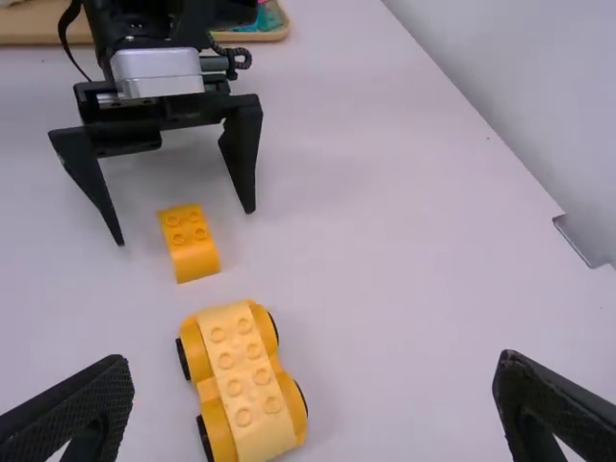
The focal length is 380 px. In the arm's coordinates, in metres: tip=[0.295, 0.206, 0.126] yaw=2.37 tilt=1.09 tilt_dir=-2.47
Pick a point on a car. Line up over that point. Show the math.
Car: pixel (243, 380)
Going straight down, the gripper lands at: (254, 441)
Offset right in the image: about -0.009 m
Offset up in the image: about 0.031 m
Image right, in the arm's axes = (cos(yaw), sin(yaw)) = (cos(2.37), sin(2.37)) = (-0.717, 0.697)
Image up, in the arm's axes = (-sin(yaw), cos(yaw)) = (-0.697, -0.717)
Move = offset right * image right + offset up * image up = -0.009 * (-0.717, 0.697) + 0.031 * (-0.697, -0.717) = (-0.015, -0.028) m
Target = tip + move = (0.295, 0.206) + (-0.015, -0.028) = (0.280, 0.178) m
Distance to move = sqrt((-0.015)^2 + (-0.028)^2) = 0.032 m
Lined up before moving (within 0.02 m)? 0.032 >= 0.02, so no
